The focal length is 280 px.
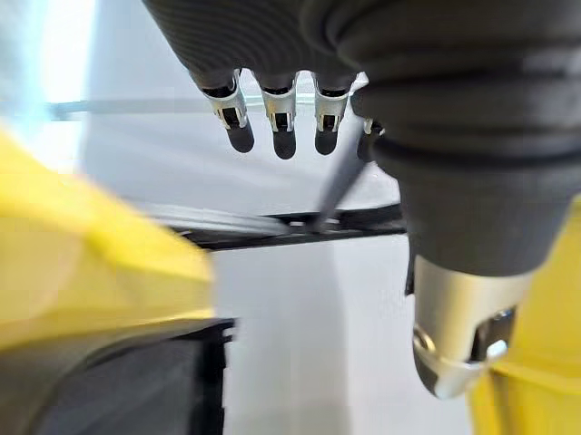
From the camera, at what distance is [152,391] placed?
153 mm

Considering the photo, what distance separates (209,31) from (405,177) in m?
0.06

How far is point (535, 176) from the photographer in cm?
5.0

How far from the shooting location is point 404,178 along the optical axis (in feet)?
0.21

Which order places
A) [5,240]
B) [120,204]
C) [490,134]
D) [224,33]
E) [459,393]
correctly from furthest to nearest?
[120,204]
[5,240]
[459,393]
[224,33]
[490,134]

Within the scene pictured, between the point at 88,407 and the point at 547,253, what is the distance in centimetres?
16.9

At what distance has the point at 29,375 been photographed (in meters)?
0.11

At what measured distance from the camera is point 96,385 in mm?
121

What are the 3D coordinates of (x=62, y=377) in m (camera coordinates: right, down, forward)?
(-0.092, 0.056, 0.111)

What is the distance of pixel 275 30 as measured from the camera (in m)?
0.07

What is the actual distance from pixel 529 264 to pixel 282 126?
159 millimetres

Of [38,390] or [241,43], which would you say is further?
[38,390]

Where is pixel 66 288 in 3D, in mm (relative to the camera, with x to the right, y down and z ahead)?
(-139, 33, 173)

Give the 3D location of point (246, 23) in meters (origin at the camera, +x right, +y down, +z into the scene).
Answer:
(-0.012, -0.050, 0.068)

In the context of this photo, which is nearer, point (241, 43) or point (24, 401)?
point (241, 43)

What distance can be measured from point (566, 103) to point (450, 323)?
0.06m

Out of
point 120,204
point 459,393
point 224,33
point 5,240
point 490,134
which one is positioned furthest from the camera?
point 120,204

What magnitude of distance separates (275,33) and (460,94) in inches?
1.82

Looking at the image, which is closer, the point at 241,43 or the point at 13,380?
the point at 241,43

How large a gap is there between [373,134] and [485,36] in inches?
4.93

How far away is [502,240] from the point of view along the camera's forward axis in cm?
6.1

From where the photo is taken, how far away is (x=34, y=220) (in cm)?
16.7

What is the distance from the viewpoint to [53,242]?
0.569 ft
